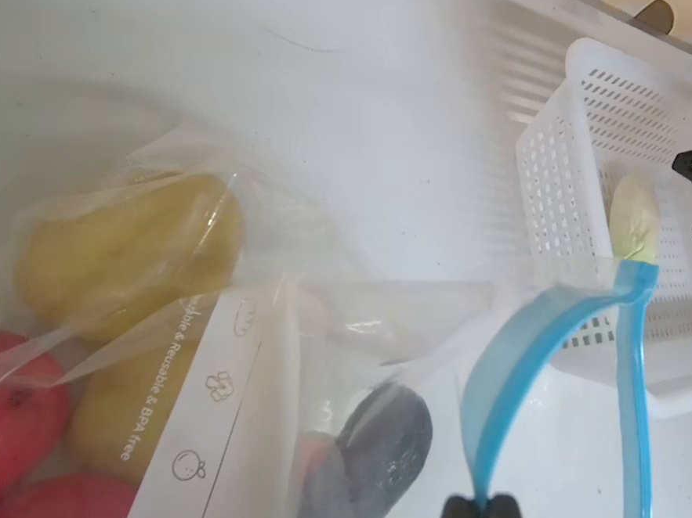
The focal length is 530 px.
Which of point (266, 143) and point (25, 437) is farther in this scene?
point (266, 143)

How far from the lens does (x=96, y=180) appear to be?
0.298 meters

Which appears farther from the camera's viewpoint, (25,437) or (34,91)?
(34,91)

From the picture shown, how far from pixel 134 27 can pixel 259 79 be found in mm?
68

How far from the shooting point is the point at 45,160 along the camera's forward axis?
0.291m

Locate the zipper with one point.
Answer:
(633, 450)

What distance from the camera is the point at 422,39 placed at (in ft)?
1.390

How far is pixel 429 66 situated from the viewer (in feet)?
1.380

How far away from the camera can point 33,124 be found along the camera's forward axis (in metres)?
0.293

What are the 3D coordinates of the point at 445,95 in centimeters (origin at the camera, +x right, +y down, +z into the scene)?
(8.3, -12.6, 42.1)

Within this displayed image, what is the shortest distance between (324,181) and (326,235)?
0.112 ft

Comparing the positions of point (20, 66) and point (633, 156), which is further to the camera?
point (633, 156)

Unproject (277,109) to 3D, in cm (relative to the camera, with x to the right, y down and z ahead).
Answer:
(-3.9, -8.9, 35.1)

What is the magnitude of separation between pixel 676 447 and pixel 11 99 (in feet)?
1.857

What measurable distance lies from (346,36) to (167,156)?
15.6 centimetres

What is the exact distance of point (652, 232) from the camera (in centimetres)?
50.4

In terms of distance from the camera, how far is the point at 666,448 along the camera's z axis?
1.501 ft

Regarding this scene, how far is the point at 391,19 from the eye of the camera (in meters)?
0.413
